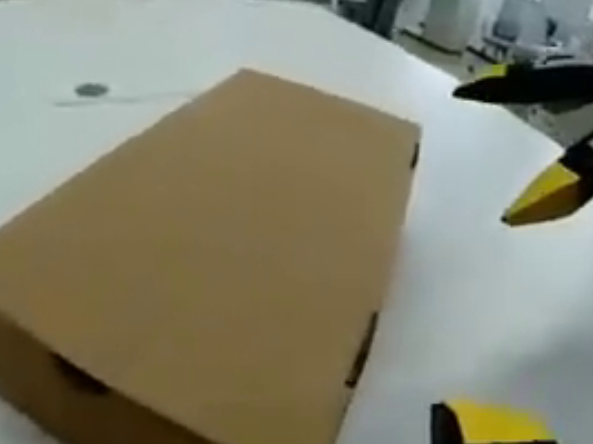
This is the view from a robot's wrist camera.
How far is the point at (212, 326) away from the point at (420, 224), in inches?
Around 11.5 inches.
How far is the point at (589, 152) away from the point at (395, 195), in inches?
Around 4.8 inches.
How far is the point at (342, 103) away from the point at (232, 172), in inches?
Around 5.7 inches.
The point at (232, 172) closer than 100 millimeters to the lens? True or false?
False
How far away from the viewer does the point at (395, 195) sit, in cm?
It's about 25.8 centimeters away.
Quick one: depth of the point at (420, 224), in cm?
Its depth is about 41.3 centimeters.
